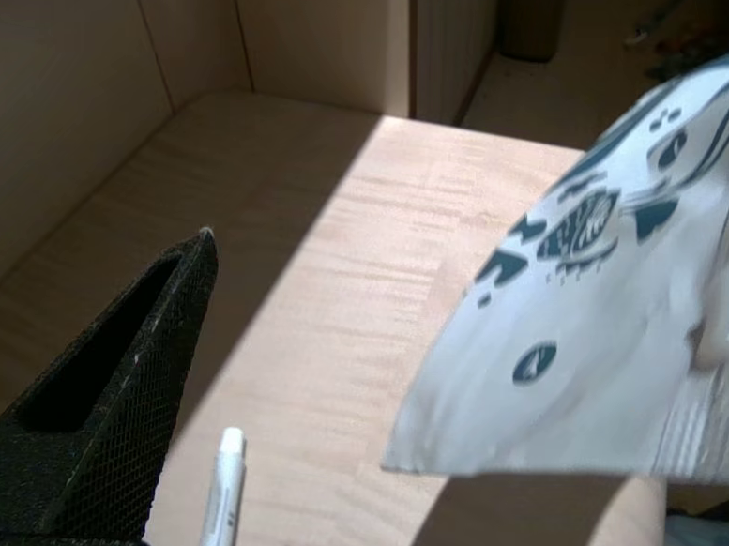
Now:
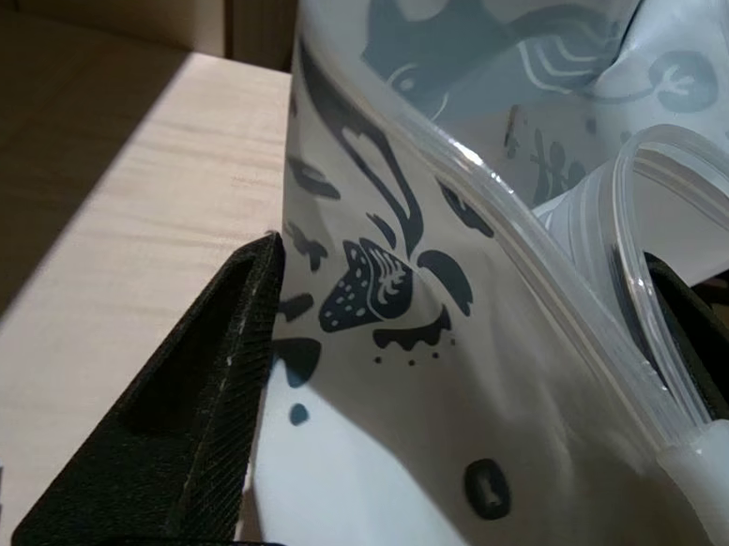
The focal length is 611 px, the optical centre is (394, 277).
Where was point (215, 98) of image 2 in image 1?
[400, 153]
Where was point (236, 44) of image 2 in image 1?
[418, 105]
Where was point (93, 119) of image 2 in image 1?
[307, 176]
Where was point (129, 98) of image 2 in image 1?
[334, 157]
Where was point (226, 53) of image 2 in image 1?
[410, 114]
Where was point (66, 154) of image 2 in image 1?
[287, 205]
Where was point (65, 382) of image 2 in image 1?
[287, 381]
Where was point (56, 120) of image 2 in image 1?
[281, 178]
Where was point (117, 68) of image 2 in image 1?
[325, 133]
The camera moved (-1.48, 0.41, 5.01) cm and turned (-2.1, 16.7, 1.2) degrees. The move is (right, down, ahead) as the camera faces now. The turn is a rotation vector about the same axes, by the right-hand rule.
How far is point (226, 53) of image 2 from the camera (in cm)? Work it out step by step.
In image 1: (410, 114)
Lens distortion: small
Without the rotation = (410, 114) rotated by (2.1, -16.7, -1.2) degrees = (223, 85)
Disparity in y = 85 - 53 = 32 px
Pixels from centre = 85 - 277 = -192 px
Depth = (focal length * move down - pixels from centre * move ahead) / disparity = (611 * 0.41 - (-192) * 5.01) / 32 = (250.51 - (-961.92)) / 32 = 1212.43 / 32 = 37.9 cm
